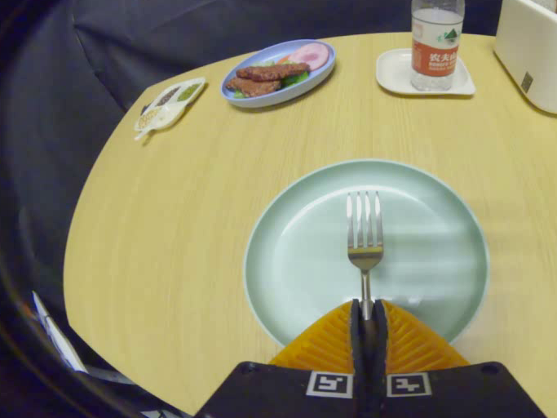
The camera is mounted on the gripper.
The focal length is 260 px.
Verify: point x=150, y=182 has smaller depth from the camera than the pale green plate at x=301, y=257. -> no
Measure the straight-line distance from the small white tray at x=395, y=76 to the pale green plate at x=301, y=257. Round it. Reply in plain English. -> roughly 32 centimetres
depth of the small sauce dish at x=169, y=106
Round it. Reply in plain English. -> Estimated at 48 centimetres.
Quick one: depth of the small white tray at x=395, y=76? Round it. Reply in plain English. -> That's 31 centimetres.
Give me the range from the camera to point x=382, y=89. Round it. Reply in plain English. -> Roughly 31 centimetres.
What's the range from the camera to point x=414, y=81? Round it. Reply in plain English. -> That's 28 centimetres.
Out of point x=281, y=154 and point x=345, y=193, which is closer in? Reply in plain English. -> Point x=345, y=193 sits closer.
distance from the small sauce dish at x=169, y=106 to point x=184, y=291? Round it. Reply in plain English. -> About 41 centimetres apart.
